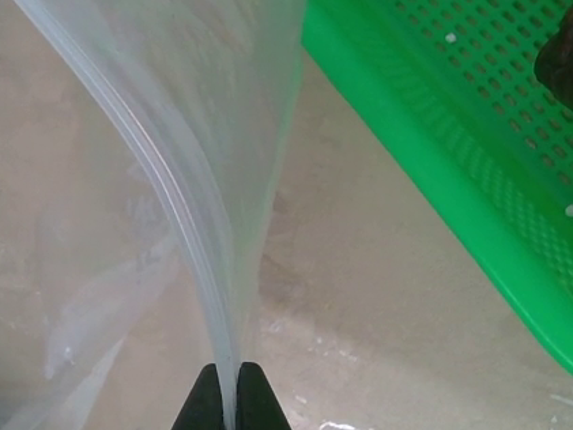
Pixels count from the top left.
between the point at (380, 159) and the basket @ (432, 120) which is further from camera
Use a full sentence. Of the point at (380, 159) and the basket @ (432, 120), the one with the larger depth is the point at (380, 159).
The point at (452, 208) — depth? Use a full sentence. The point at (452, 208) has a depth from the camera of 20.6 cm.
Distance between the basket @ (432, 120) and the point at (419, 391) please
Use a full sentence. The distance from the basket @ (432, 120) to the point at (419, 391) is 14.9 cm.
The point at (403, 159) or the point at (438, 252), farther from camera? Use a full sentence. Checking the point at (403, 159) against the point at (438, 252), the farther from the camera turns out to be the point at (438, 252).
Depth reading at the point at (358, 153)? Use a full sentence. From where the picture was taken, the point at (358, 153) is about 32.3 cm away.
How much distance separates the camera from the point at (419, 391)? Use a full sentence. The point at (419, 391) lies at roughly 29.9 cm from the camera.
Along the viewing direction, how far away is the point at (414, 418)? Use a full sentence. In camera coordinates, the point at (414, 418) has a depth of 29.9 cm.
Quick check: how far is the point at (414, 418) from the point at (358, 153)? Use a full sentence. Measured point to point, the point at (414, 418) and the point at (358, 153) are 15.1 cm apart.
